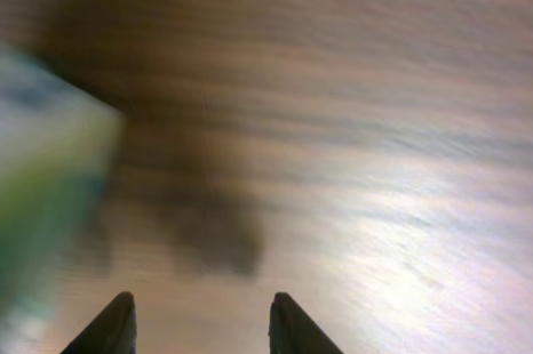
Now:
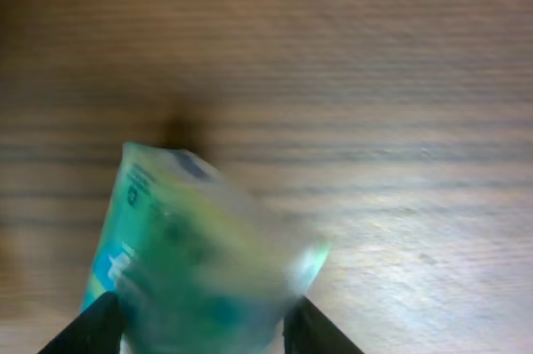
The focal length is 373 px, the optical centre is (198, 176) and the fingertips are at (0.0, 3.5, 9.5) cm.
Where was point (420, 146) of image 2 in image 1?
[453, 140]
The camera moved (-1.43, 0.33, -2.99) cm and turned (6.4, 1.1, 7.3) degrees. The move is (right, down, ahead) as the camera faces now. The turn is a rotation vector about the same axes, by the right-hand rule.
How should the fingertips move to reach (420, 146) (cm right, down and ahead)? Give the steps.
Same point in image 1: (453, 140)
Lens distortion: small
Corrected for the turn = (453, 140) rotated by (-6.4, -1.1, -7.3) degrees = (437, 151)
Disparity in x = 437 - 420 = 17 px
Pixels from centre = 437 - 198 = 239 px
Depth = (focal length × move right - pixels from centre × move ahead) / disparity = (373 × (-1.43) - 239 × (-2.99)) / 17 = (-533.39 - (-714.61)) / 17 = 181.22 / 17 = 10.7 cm
Right of the camera = (x - centre x) × depth / focal length = (420 - 198) × 10.7 / 373 = 6.4 cm
Down from the camera = (y - centre y) × depth / focal length = (146 - 176) × 10.7 / 373 = -0.9 cm
From the fingertips = (right, down, depth) - fingertips = (6.4, -0.9, 10.7) - (0.0, 3.5, 9.5) = (6.4, -4.4, 1.2) cm
Between the fingers? no
